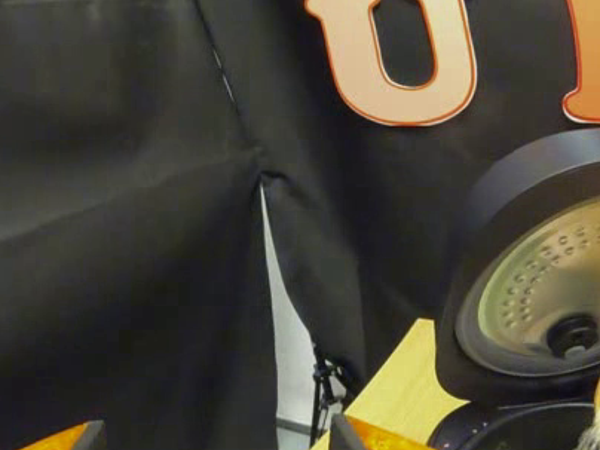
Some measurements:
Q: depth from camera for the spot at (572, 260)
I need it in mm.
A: 285 mm, roughly.
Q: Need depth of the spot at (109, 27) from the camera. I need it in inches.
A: Around 28.5 in.
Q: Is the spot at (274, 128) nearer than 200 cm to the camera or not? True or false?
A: true
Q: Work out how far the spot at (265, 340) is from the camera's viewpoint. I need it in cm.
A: I'd say 120.0 cm.
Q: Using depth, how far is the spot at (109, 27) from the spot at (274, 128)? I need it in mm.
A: My estimate is 438 mm.
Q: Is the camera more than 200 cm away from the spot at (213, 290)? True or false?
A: false
